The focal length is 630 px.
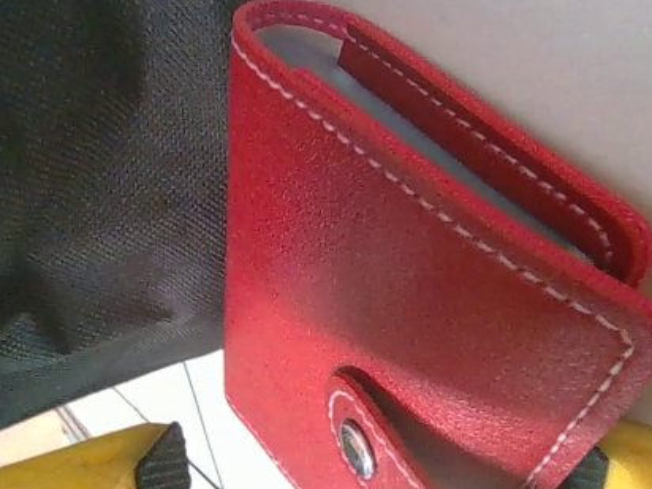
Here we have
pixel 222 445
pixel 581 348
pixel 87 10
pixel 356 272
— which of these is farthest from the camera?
pixel 222 445

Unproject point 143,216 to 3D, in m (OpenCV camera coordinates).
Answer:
(-0.036, -0.006, 0.126)

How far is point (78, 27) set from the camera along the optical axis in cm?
10.7

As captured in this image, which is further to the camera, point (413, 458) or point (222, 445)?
point (222, 445)

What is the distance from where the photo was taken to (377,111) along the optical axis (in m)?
0.093

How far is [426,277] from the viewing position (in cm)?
7.7

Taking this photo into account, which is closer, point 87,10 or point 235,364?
point 87,10

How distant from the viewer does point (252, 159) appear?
3.76 inches

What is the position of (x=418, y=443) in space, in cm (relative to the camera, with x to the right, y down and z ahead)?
(1.3, 2.9, 9.1)

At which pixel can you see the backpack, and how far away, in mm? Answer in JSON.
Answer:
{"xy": [7, 122], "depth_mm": 106}

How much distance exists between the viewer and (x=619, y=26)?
6.7 cm

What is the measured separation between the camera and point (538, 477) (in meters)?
0.078

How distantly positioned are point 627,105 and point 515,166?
15 mm

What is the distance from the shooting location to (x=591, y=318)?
0.062 meters

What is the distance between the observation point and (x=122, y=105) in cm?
11.5

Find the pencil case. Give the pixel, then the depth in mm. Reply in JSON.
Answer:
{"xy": [402, 358], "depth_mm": 87}

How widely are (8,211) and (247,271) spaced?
1.70 inches

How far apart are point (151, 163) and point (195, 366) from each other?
12.9 cm

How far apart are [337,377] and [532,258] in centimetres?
4.3
